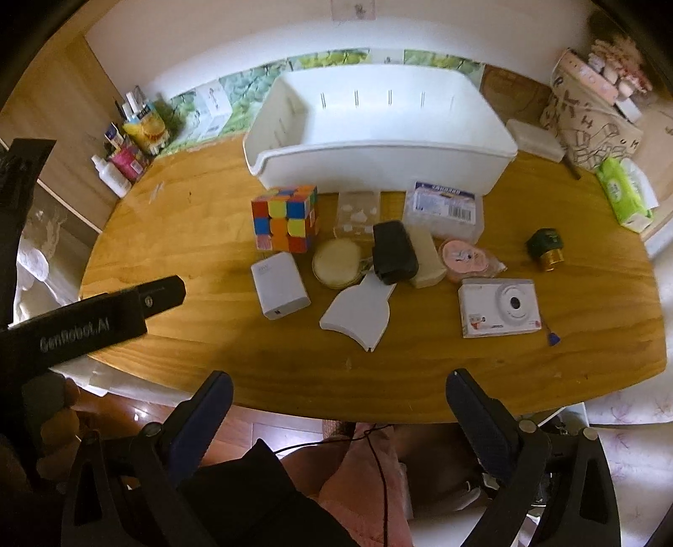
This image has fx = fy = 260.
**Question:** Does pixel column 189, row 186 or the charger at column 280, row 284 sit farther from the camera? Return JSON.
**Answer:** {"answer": "pixel column 189, row 186"}

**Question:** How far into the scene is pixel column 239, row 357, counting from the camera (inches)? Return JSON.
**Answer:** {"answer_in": 10}

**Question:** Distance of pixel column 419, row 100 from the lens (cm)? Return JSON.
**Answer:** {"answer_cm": 34}

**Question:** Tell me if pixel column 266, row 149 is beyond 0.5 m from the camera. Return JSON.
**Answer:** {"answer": false}

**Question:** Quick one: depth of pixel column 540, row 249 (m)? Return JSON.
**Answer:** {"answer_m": 0.23}

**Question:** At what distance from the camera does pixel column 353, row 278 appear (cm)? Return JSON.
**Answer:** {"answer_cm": 25}

